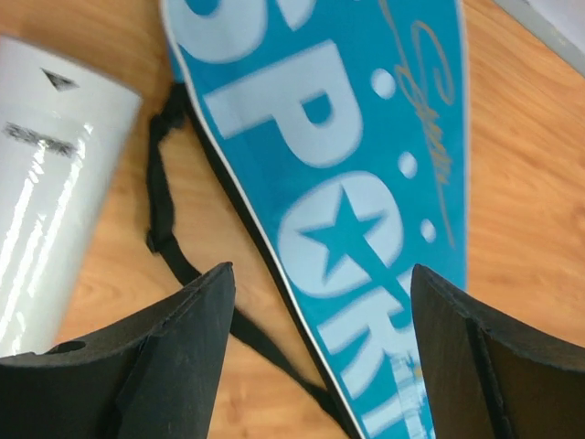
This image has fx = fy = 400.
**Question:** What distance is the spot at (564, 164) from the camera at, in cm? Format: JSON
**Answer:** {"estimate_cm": 46.1}

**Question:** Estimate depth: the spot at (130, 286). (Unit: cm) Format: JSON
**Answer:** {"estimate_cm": 28.5}

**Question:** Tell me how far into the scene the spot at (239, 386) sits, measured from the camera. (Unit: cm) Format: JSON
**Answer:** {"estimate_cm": 33.8}

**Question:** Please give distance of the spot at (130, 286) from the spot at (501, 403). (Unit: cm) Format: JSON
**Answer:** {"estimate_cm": 26.3}

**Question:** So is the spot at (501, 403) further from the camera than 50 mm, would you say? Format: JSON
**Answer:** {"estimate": true}

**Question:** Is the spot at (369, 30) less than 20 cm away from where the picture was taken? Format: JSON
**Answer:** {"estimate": false}

